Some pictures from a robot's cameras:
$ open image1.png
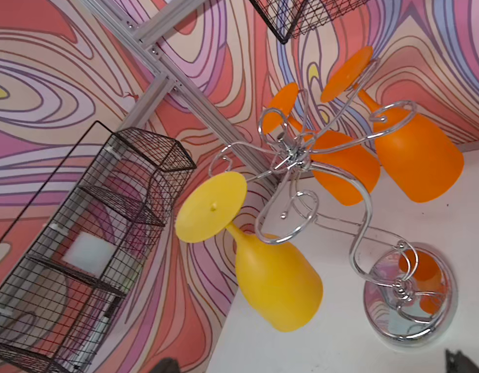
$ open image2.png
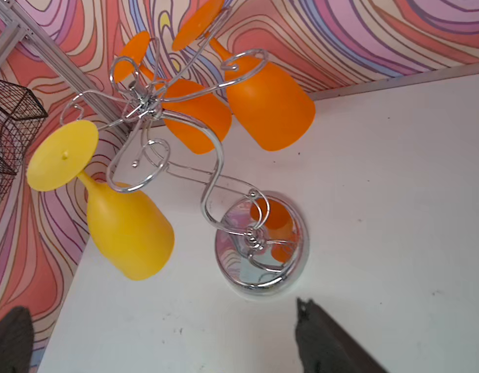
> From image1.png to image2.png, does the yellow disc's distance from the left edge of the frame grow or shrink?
shrink
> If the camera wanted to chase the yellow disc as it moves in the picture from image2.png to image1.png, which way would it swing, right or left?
right
